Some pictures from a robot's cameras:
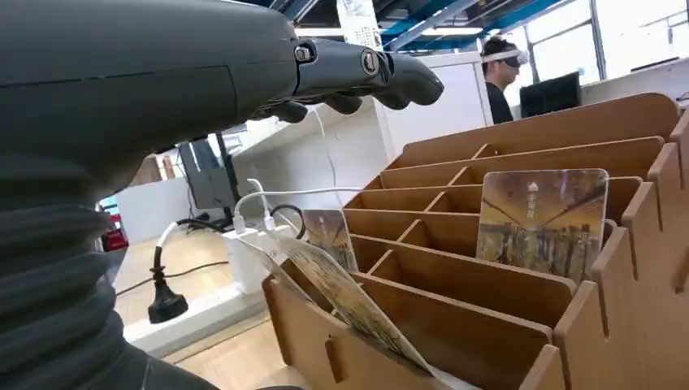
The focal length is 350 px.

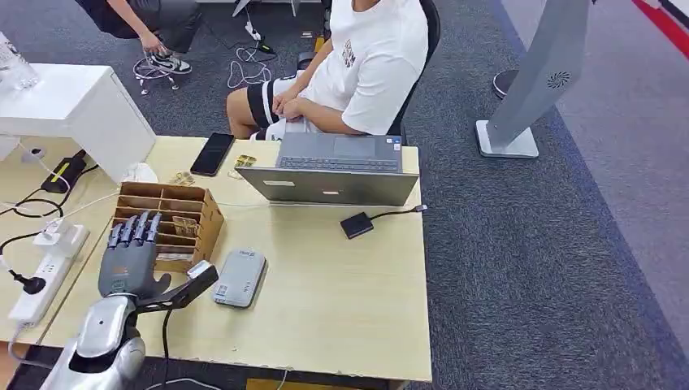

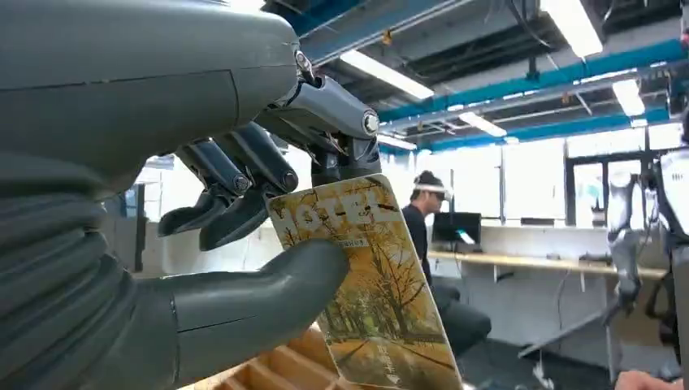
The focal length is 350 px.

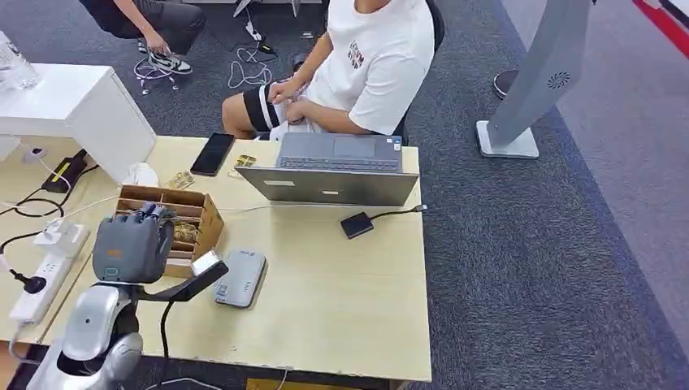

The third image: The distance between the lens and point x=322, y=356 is 31cm.
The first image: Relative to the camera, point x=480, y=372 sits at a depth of 12cm.
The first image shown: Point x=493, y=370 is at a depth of 11cm.
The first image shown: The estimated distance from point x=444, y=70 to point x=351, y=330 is 43cm.
